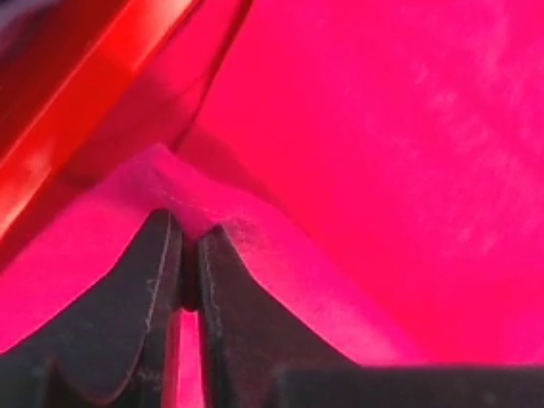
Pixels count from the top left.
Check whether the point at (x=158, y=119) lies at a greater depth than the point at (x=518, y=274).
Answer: No.
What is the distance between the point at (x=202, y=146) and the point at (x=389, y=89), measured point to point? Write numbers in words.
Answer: Sixty-nine millimetres.
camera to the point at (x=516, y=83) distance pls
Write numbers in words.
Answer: Two hundred seventy-eight millimetres.
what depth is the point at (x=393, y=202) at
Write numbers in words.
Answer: Two hundred eighty-four millimetres.
